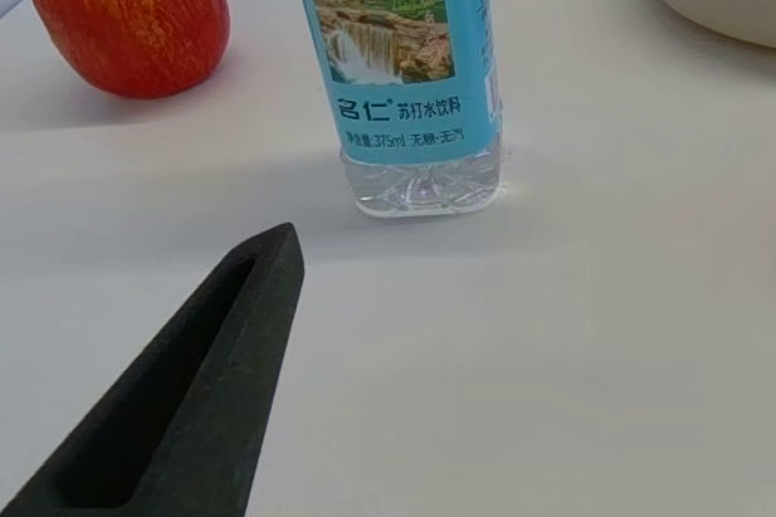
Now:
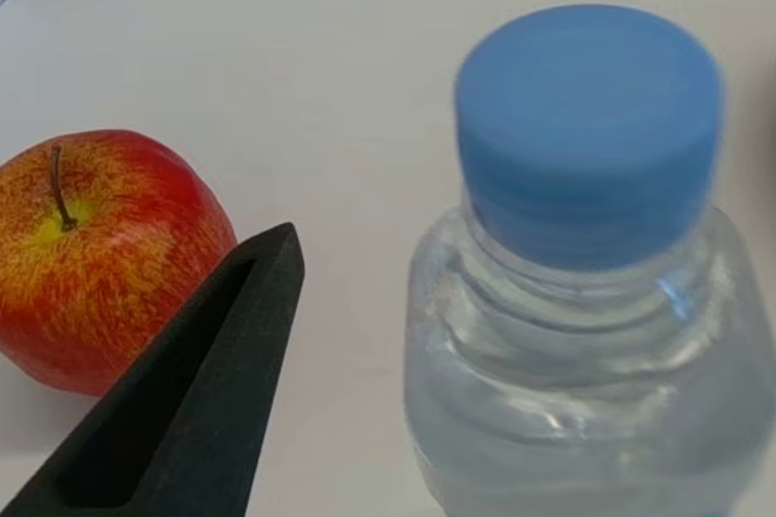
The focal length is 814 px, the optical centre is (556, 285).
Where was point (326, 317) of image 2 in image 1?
[287, 68]
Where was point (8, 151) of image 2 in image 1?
hidden
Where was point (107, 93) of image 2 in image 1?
out of view
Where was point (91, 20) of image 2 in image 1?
out of view
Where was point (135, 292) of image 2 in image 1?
out of view
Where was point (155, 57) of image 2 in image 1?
out of view
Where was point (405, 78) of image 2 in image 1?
out of view
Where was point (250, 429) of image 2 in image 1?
on the gripper
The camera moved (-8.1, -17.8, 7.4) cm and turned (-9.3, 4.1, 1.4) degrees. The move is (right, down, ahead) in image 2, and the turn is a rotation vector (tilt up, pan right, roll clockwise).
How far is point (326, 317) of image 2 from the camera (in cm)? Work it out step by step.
Same point in image 1: (287, 68)
Lens distortion: small
With the camera's turn undone = (287, 68) rotated by (9.3, -4.1, -1.4) degrees = (195, -82)
Parallax in y = -82 − 317 = -399 px
Pixels from centre = -82 − 285 = -367 px
Depth = (focal length × move down − pixels from centre × move ahead) ÷ parallax = (814 × (-17.8) − (-367) × 7.4) ÷ (-399) = (-14489.2 − (-2715.8)) ÷ (-399) = -11773.4 ÷ (-399) = 29.5 cm
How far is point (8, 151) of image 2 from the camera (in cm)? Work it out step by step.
Same point in image 1: hidden, so can't triangulate
Depth by eye ≈ 35.4 cm
